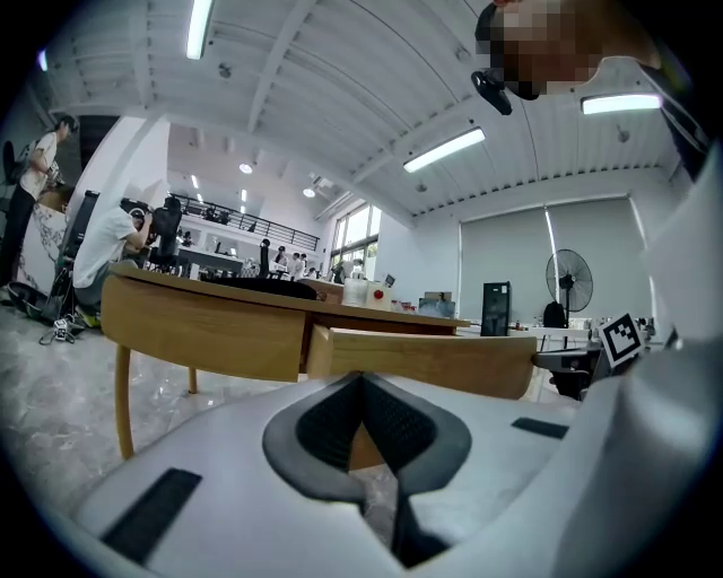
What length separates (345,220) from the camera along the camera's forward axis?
23.902ft

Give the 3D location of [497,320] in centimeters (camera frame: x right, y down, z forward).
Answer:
(195.5, 45.0, 204.4)

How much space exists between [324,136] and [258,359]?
3112 millimetres

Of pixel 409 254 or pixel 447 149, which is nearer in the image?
pixel 447 149

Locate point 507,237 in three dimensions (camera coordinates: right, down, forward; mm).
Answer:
(2827, -986, 2622)

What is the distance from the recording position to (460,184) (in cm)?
270.1

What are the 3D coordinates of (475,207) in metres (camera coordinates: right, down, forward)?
(2.386, -1.710, 2.987)

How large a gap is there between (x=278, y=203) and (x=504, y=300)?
792.6cm

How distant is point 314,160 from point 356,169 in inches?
31.23

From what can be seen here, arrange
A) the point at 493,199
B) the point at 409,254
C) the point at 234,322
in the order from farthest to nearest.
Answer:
the point at 409,254
the point at 493,199
the point at 234,322

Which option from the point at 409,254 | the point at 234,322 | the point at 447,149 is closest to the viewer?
the point at 234,322

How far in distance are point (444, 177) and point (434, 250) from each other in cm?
156.3

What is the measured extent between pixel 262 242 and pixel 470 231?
418.0cm

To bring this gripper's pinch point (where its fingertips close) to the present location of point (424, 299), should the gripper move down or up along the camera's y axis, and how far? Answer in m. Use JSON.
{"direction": "down", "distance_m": 0.150}

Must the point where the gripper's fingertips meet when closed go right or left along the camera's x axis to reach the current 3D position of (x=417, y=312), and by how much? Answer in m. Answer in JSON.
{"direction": "right", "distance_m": 1.107}

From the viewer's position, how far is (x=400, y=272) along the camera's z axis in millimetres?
4327

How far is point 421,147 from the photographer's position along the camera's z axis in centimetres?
210.0

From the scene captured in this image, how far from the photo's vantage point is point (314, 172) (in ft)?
8.619

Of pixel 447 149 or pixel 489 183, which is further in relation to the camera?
pixel 489 183

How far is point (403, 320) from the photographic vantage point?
1.021 feet

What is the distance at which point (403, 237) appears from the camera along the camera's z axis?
4.430 meters

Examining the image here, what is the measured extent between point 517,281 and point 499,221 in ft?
4.157

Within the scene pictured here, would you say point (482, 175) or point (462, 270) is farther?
point (462, 270)

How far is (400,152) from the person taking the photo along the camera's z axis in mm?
2177

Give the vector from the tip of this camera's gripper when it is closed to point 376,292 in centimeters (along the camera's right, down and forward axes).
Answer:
(4.3, -4.0, 43.4)

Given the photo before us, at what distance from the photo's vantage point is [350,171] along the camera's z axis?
2.851 metres

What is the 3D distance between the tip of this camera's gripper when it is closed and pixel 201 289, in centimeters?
25.8
